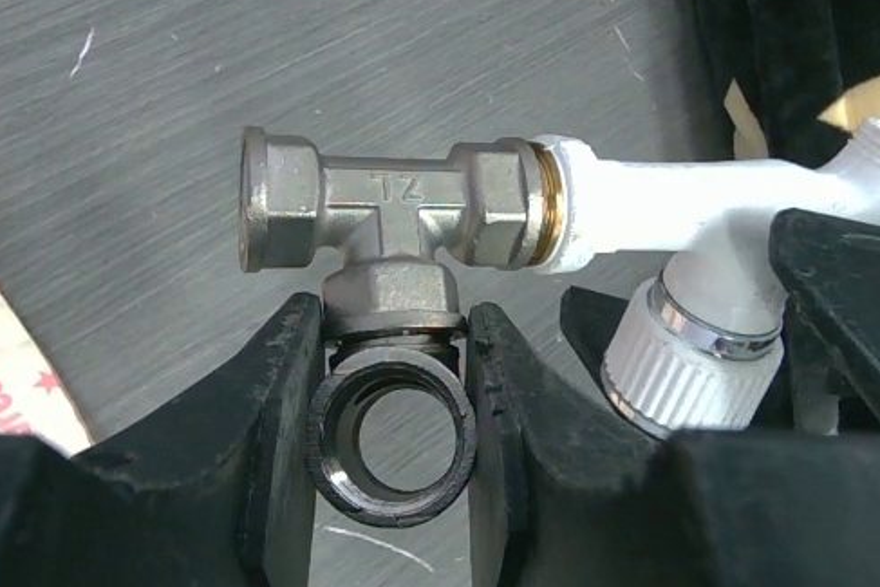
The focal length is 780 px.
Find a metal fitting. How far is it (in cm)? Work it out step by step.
Position in the image: (383, 210)
Edges: (388, 524), (403, 159)
Apparent size = √((403 − 388)² + (524 − 159)²) = 365 px
Actual size ≈ 6.0 cm
Distance from the camera = focal length × actual size / apparent size = 780 × 6.0 / 365 = 12.8 cm
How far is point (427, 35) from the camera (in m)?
0.427
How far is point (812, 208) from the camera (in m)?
0.163
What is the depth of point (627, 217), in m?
0.148
